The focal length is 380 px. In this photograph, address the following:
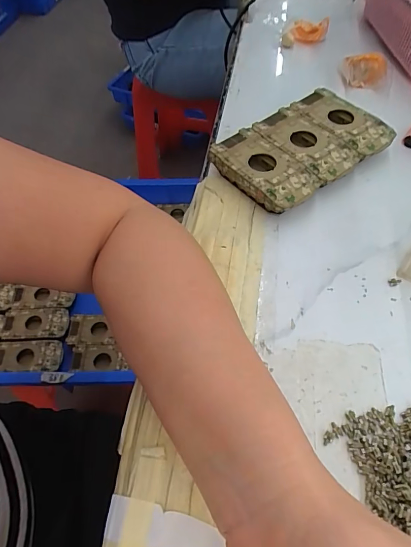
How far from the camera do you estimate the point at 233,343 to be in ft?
0.644

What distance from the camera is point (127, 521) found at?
0.691ft

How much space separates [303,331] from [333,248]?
78 mm

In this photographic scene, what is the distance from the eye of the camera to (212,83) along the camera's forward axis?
830mm

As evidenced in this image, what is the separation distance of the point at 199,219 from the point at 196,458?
0.207 metres

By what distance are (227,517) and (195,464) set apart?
0.090 ft

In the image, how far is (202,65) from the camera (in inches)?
31.35

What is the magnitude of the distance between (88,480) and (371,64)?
0.594 meters

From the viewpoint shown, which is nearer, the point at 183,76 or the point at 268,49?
the point at 268,49

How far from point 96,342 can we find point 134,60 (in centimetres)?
68.3

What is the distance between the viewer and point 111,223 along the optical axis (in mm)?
260

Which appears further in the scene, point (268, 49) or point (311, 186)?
point (268, 49)

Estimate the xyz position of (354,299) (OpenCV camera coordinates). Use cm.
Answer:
(11.1, 1.9, 28.4)

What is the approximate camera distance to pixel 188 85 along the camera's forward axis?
0.864 meters

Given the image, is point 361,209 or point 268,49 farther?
point 268,49

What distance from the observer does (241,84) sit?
45.5 centimetres

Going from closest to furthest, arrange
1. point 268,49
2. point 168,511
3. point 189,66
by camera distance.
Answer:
point 168,511, point 268,49, point 189,66

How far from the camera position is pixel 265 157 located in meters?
0.341

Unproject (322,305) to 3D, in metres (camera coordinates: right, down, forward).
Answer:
(0.086, 0.024, 0.282)

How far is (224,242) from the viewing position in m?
0.309

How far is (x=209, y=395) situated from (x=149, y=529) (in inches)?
3.74

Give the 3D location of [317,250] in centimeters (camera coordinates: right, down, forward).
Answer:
(9.0, -1.9, 30.7)

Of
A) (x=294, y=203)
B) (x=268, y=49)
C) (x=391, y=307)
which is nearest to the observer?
(x=391, y=307)
